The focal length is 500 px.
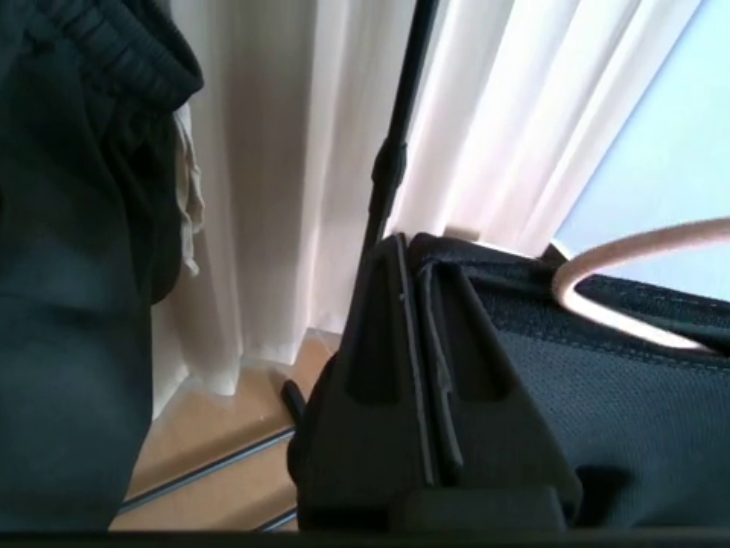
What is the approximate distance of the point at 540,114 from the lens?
106.6 centimetres

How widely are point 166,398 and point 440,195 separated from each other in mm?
755

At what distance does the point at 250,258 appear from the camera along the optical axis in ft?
3.165

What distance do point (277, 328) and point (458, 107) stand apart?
2.008ft

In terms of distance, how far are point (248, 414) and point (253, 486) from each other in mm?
166

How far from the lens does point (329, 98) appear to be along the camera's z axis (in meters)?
0.782

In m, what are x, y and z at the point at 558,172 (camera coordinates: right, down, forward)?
(0.515, -0.269, 1.300)

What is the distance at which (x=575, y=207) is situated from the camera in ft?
4.999

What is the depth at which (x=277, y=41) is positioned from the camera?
63.6cm

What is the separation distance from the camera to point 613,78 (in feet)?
3.591

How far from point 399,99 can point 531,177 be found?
888 mm

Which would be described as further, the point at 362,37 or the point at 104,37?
the point at 362,37

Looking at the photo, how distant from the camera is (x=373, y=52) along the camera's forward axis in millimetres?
767

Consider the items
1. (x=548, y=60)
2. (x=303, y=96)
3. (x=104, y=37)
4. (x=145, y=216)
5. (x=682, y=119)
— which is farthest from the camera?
(x=682, y=119)

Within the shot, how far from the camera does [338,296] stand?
1210 millimetres

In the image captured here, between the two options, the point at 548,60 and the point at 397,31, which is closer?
the point at 397,31

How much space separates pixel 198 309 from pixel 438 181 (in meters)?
0.555

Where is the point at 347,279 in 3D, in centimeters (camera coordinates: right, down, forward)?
(-4.2, 1.2, 116.1)

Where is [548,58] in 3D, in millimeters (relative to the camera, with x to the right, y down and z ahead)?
(352, -415, 939)

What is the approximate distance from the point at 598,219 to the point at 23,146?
1.513 metres

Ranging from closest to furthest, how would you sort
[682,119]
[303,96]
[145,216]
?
[145,216] → [303,96] → [682,119]

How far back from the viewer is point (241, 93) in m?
0.689

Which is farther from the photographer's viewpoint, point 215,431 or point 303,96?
point 215,431
